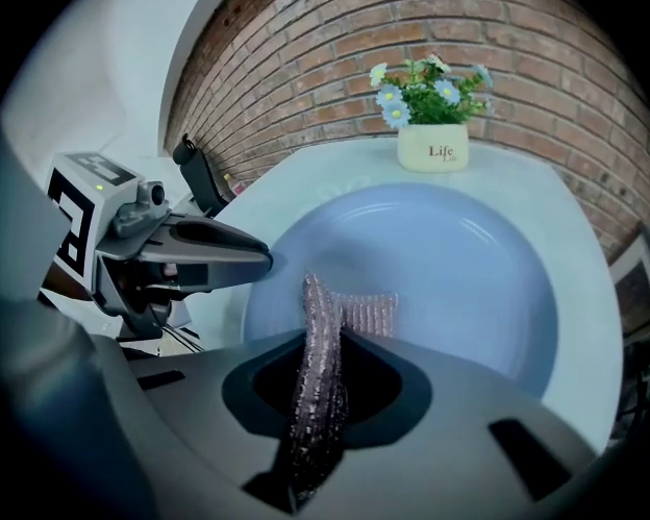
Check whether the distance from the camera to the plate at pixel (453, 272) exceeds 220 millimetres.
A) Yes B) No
B

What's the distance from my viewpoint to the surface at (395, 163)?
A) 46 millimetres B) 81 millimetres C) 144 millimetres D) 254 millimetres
D

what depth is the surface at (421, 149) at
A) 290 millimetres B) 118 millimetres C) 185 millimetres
C

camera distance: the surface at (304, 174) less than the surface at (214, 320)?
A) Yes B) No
B

